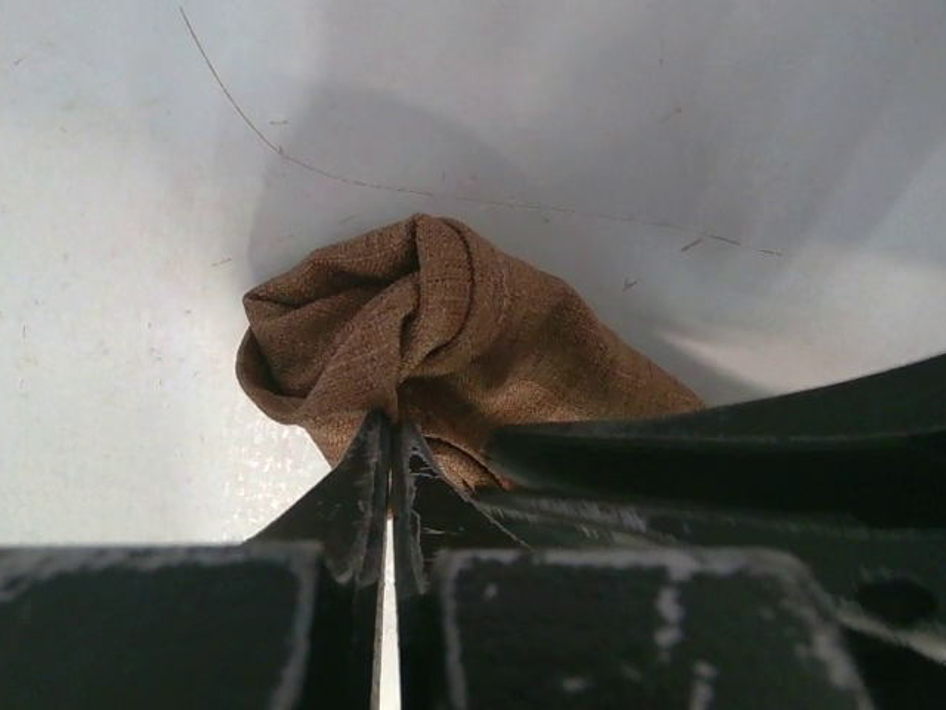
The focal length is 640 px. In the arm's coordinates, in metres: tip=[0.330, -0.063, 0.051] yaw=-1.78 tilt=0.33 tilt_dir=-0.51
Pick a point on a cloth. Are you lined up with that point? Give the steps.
Cloth: pixel (413, 324)
Spot straight below the gripper: (380, 343)
Gap right in the picture ≈ 0.005 m
Gap up in the picture ≈ 0.025 m
Picture right, in the arm's axes = (cos(yaw), sin(yaw)) = (cos(-1.78), sin(-1.78)) = (-0.208, -0.978)
Picture up, in the arm's axes = (-sin(yaw), cos(yaw)) = (0.978, -0.208)
Move = gap right × picture right + gap up × picture up = 0.005 × (-0.208, -0.978) + 0.025 × (0.978, -0.208) = (0.023, -0.010) m
New position = tip + move = (0.330, -0.063) + (0.023, -0.010) = (0.353, -0.073) m
Distance to move = √(0.023² + (-0.010)²) = 0.025 m
Lined up (within 0.02 m)? 0.025 ≥ 0.02, so no
